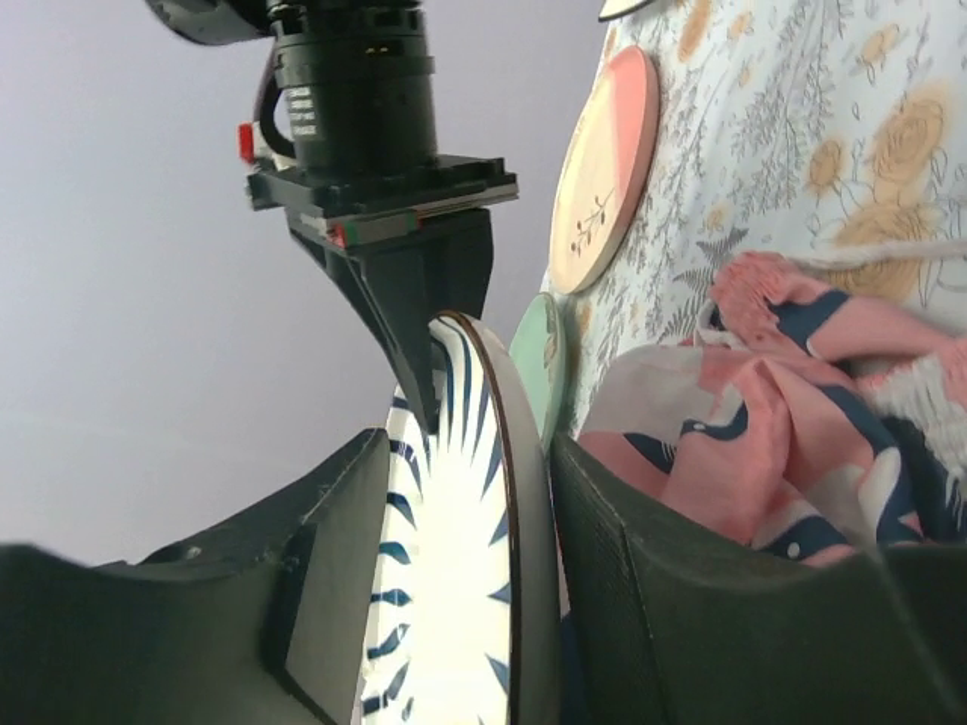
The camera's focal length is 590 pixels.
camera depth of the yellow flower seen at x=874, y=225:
8.3 inches
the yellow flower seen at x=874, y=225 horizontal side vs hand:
right
